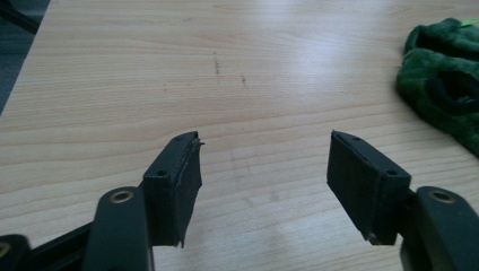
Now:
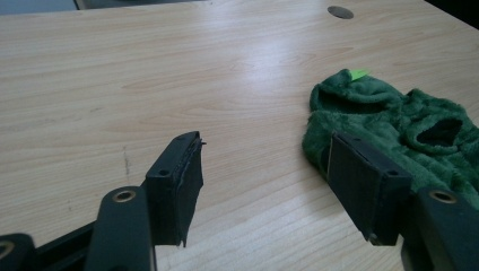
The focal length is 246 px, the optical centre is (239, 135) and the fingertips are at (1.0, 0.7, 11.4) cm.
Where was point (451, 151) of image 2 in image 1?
out of view
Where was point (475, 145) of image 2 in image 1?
out of view
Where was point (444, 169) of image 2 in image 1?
out of view
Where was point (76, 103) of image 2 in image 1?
[171, 12]
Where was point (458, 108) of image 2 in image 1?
out of view
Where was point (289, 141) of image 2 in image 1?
[380, 77]
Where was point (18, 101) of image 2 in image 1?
[122, 3]
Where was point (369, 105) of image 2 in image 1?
[475, 54]
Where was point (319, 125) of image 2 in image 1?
[419, 61]
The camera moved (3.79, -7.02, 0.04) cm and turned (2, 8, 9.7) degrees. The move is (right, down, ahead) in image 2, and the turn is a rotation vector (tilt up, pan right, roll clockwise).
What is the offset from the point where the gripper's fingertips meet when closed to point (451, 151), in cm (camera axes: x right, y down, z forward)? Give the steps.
Match in image 1: out of view, so can't triangulate
Depth by eye ≈ 22.4 cm
Right of the camera ≈ 19.5 cm
Down from the camera ≈ 1.5 cm
Offset = (right, down, depth) − fingertips = (19.5, 1.5, 22.4) − (1.0, 0.7, 11.4) = (18.5, 0.8, 11.0) cm
If I closed now, would that point be between the fingertips? no
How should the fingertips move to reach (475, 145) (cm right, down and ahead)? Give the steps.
Match in image 1: out of view, so can't triangulate
Depth by eye ≈ 22.5 cm
Right of the camera = (x − centre x) × depth ÷ focal length = (475 − 239) × 22.5 ÷ 246 = 21.6 cm
Down from the camera = (y − centre y) × depth ÷ focal length = (145 − 135) × 22.5 ÷ 246 = 0.9 cm
Offset = (right, down, depth) − fingertips = (21.6, 0.9, 22.5) − (1.0, 0.7, 11.4) = (20.6, 0.2, 11.1) cm
If I closed now, would that point be between the fingertips? no
